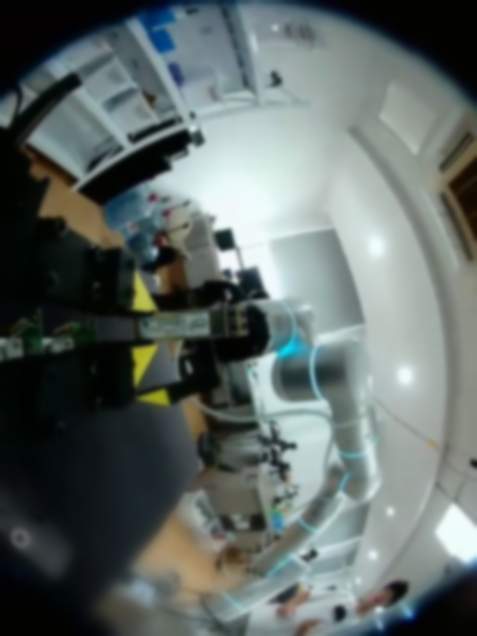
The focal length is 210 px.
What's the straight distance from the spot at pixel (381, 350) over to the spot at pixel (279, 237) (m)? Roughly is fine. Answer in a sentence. The estimated distance from the spot at pixel (279, 237) to the spot at pixel (381, 350) is 2.3 meters.
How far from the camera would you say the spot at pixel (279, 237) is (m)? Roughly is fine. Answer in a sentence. Looking through the camera, the spot at pixel (279, 237) is about 3.0 meters away.
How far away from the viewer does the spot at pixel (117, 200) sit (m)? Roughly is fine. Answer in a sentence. The picture puts the spot at pixel (117, 200) at a depth of 1.4 meters.
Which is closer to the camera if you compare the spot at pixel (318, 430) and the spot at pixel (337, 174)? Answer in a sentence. In the depth comparison of the spot at pixel (318, 430) and the spot at pixel (337, 174), the closer one is the spot at pixel (337, 174).
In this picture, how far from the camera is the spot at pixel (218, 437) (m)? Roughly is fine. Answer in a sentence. The spot at pixel (218, 437) is at a depth of 2.5 meters.
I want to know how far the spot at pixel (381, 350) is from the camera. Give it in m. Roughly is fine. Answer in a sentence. The spot at pixel (381, 350) has a depth from the camera of 2.4 meters.
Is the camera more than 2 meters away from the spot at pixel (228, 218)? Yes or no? yes
